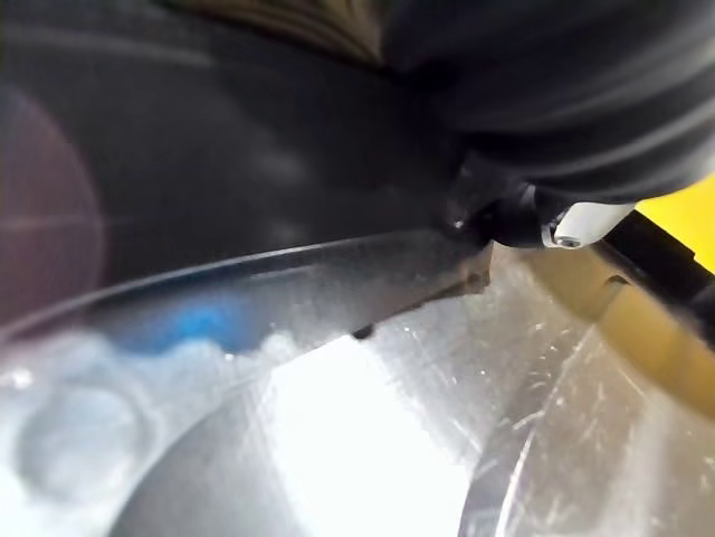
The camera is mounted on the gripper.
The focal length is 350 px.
In this picture, how far from the camera is point <584, 73>? No need to be exact. Write numbers in words.
Seven centimetres.
In this picture, how far from the camera is point <361, 69>? No need to be exact. Write numbers in words.
Eleven centimetres.
In this picture, how far from the camera is point <3, 410>? No need to be exact. Write numbers in words.
Eight centimetres.
